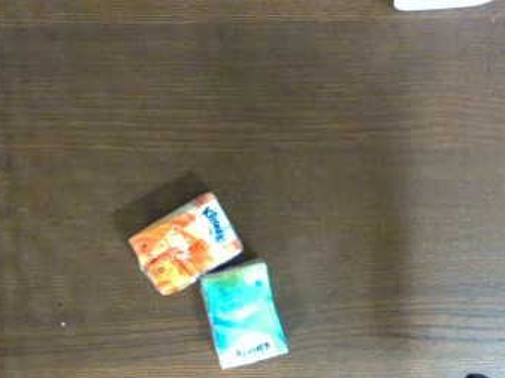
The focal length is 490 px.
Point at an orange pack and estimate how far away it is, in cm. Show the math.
Location: (187, 242)
Endpoints: (144, 270), (227, 220)
Size in the image = sqrt((227 - 144)^2 + (270 - 220)^2) = 97 px
Physical size: about 7.5 cm
Distance = focal length * physical size / size in the image = 490 * 7.5 / 97 = 37.9 cm
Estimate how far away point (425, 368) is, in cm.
41.0
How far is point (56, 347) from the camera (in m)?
0.397
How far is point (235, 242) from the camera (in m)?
0.377
